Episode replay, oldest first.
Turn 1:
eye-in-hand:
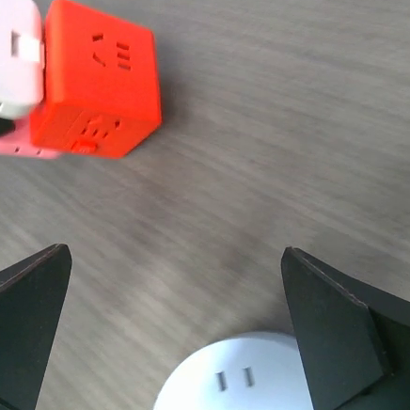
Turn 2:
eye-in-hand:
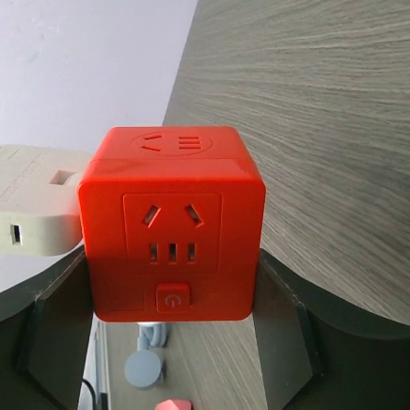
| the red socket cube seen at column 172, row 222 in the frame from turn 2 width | 2.3 inches |
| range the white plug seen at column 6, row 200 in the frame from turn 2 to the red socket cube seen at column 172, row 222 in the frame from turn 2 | 2.3 inches |
